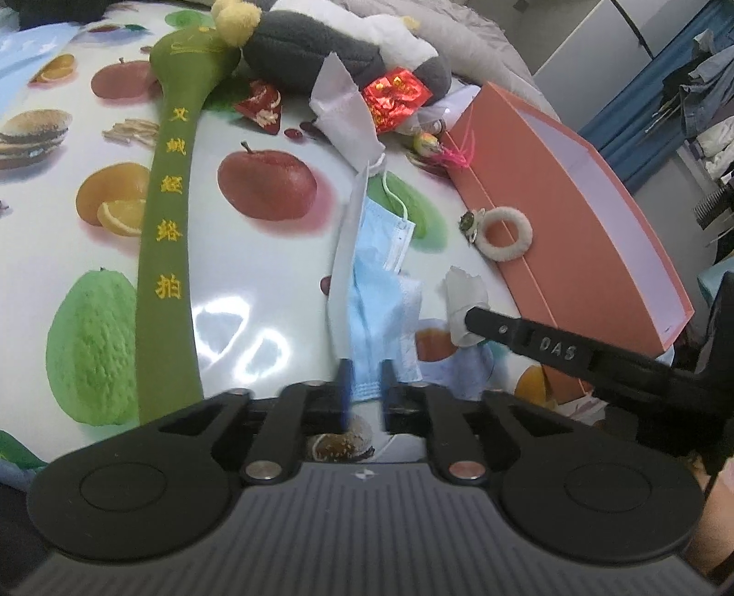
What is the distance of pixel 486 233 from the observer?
35.1cm

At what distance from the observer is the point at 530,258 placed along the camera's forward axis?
30.7 cm

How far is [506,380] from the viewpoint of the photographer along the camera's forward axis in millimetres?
271

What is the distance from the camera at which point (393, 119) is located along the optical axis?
1.074 ft

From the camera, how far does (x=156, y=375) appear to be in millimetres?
140

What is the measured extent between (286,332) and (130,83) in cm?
31.2

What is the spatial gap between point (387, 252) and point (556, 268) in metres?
0.159

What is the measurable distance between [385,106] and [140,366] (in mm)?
328

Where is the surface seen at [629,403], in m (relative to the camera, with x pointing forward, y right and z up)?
(0.113, 0.115, -0.047)

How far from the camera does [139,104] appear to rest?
236 millimetres

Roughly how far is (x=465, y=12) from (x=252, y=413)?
1478 mm

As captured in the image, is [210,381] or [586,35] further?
[586,35]

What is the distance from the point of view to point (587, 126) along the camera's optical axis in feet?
6.210

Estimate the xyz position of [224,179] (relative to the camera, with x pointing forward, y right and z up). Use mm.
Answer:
(244, -112, 92)

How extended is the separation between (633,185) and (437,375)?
8.055 feet

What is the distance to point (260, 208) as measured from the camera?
24.6 centimetres

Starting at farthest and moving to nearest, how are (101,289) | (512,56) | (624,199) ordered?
(512,56), (624,199), (101,289)

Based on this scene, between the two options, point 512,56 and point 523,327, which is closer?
point 523,327

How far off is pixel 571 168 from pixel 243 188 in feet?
1.818

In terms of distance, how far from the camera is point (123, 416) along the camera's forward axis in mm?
140

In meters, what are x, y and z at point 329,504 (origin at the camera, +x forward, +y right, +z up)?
(0.051, -0.006, -0.036)

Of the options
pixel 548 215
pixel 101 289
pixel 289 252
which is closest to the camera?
pixel 101 289

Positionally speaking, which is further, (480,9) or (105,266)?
(480,9)
